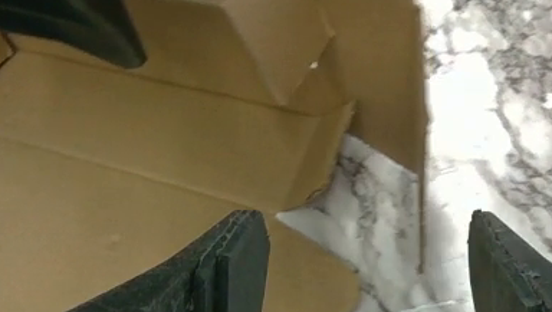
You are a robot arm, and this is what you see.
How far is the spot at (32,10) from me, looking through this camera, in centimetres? 21 centimetres
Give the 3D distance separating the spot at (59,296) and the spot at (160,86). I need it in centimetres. 10 centimetres
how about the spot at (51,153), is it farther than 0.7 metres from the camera no
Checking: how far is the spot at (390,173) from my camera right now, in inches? 10 inches
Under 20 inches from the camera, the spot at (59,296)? yes
